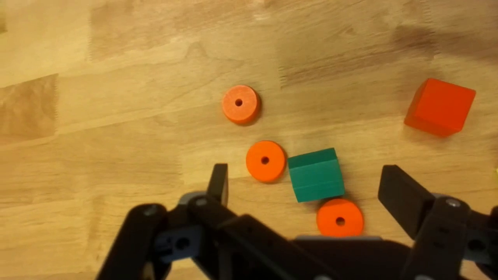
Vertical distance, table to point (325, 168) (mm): 38
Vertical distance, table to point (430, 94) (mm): 29
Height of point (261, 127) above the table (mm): 0
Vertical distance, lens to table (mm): 260
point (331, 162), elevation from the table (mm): 39
